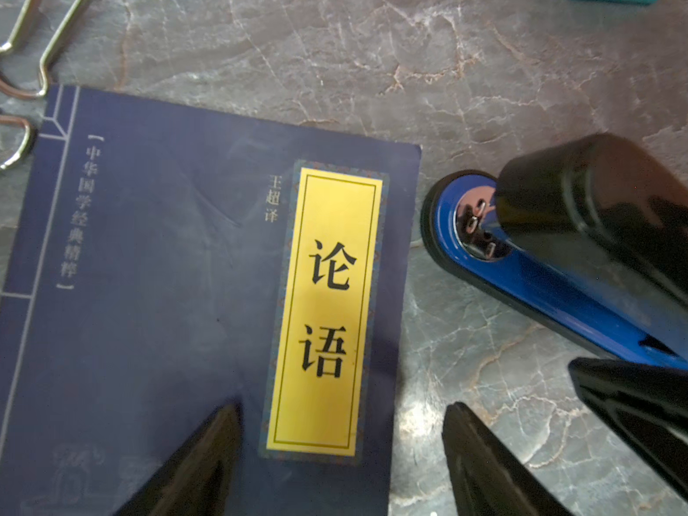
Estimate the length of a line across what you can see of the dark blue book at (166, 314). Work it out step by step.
Real size ≈ 13.5 cm
Opposite edges: (2, 299), (399, 337)
Size in the image = sqrt((399 - 2)^2 + (337 - 299)^2) = 399 px
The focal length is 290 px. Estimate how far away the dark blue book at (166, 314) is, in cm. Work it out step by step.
Distance = focal length * real size / size in the image = 290 * 13.5 / 399 = 9.8 cm
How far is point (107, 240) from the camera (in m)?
0.101
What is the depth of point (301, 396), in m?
0.104
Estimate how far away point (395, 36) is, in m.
0.131
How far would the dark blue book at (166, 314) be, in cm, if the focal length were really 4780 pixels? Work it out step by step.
Distance = focal length * real size / size in the image = 4780 * 13.5 / 399 = 161.7 cm
